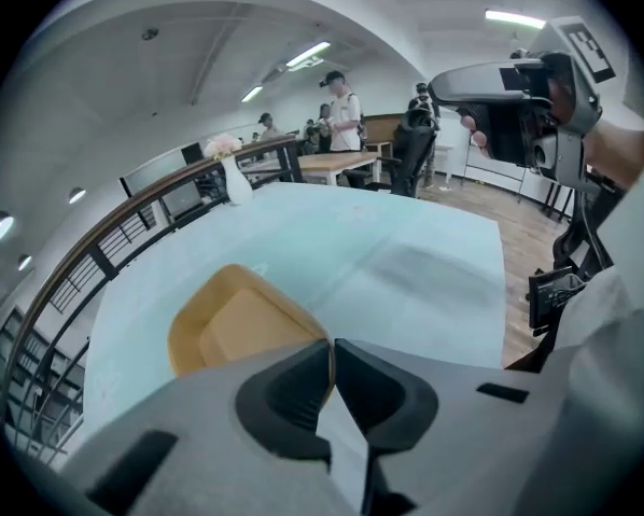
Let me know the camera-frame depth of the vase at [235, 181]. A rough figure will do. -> about 0.59 m
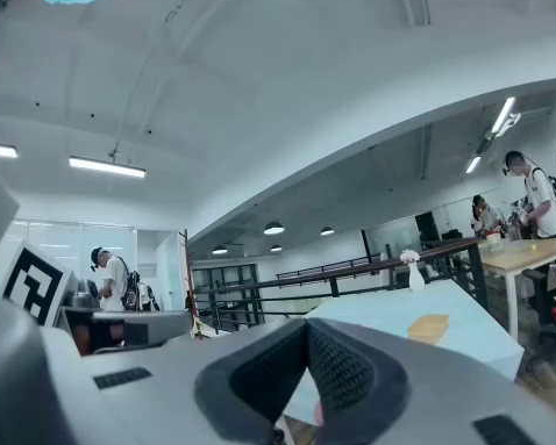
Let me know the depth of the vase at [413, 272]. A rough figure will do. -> about 0.92 m
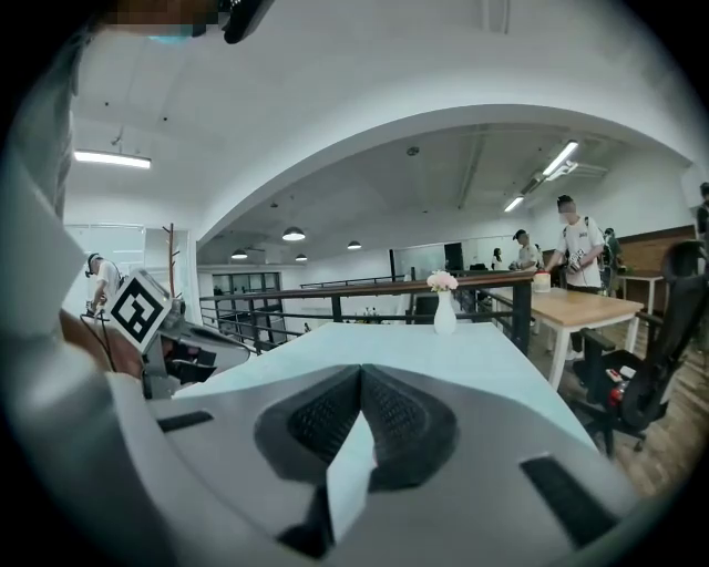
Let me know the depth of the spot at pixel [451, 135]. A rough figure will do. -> about 2.22 m
